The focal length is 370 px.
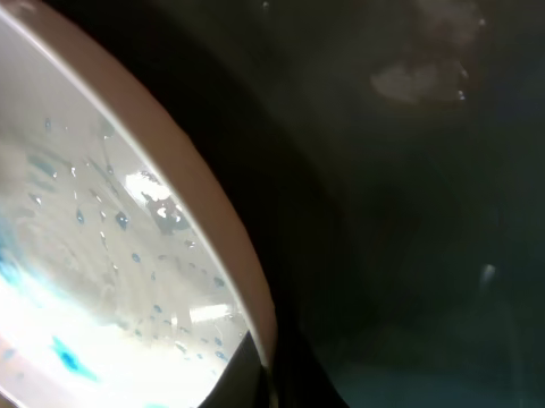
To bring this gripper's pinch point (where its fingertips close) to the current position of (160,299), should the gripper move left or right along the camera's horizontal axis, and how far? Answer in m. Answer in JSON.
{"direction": "left", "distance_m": 0.036}

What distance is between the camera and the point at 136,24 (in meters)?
0.073

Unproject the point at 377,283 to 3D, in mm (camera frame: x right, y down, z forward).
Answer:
(23, 18, 81)

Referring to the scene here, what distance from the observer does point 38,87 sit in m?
0.093

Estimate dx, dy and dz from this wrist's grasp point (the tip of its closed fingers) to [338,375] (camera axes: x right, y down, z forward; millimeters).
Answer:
(18, 13, 7)

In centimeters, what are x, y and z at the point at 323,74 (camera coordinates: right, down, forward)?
(0.9, -2.3, 6.4)

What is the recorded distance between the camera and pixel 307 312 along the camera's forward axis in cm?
9.5

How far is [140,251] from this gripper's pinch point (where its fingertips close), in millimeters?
46

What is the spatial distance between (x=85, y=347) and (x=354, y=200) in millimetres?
139

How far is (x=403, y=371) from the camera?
91 millimetres

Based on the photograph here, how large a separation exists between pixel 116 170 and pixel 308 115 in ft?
0.181

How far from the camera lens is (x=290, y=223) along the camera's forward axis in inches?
3.26

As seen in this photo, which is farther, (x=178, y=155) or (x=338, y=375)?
(x=338, y=375)

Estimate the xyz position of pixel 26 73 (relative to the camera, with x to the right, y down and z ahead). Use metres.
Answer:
(-0.062, -0.033, 0.092)

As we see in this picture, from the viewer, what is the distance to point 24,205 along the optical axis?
0.126m

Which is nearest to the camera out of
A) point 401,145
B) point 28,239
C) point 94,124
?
point 401,145

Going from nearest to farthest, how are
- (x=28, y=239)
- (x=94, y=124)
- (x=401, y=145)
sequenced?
(x=401, y=145) → (x=94, y=124) → (x=28, y=239)

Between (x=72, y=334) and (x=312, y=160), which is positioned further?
(x=72, y=334)

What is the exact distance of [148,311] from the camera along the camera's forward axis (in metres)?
0.123

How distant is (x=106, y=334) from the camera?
5.65 inches

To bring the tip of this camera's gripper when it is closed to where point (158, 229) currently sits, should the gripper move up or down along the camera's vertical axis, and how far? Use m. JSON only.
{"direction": "up", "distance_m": 0.028}

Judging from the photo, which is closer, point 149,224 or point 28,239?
point 149,224

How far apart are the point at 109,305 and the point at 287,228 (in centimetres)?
8.5

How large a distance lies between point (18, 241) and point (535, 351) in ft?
0.539

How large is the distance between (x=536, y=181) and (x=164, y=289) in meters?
0.098

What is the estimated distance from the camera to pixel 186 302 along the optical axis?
0.111 metres
